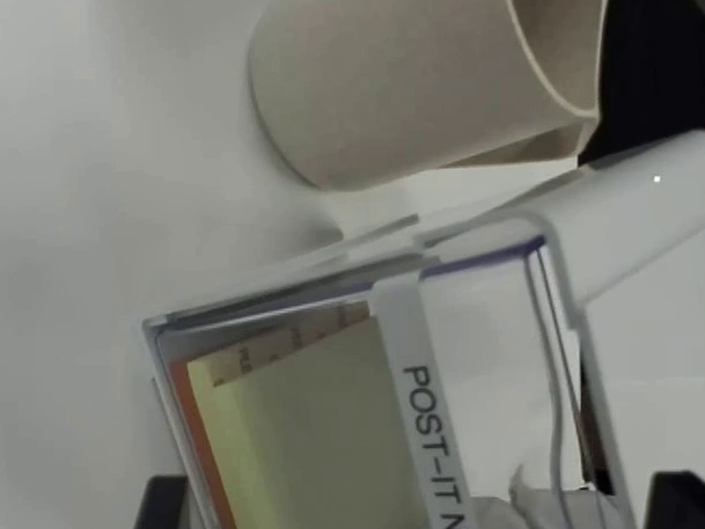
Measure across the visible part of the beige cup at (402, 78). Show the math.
Real span ≈ 11.7 cm
Edges: (251, 78), (597, 78)
Span in pixels = 597 - 251 = 346 px
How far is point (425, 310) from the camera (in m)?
0.18
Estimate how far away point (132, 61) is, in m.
0.27
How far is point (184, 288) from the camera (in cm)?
27.6
